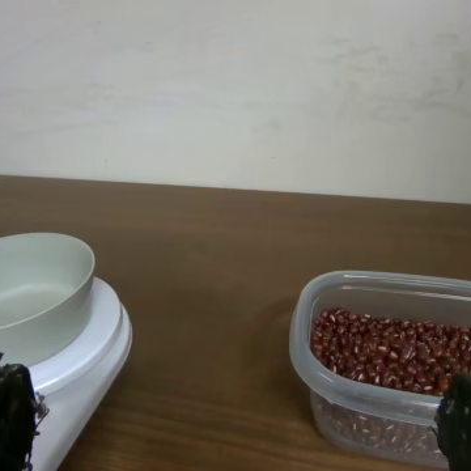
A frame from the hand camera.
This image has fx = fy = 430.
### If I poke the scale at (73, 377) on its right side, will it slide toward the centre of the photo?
no

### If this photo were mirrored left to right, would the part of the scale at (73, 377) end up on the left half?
no

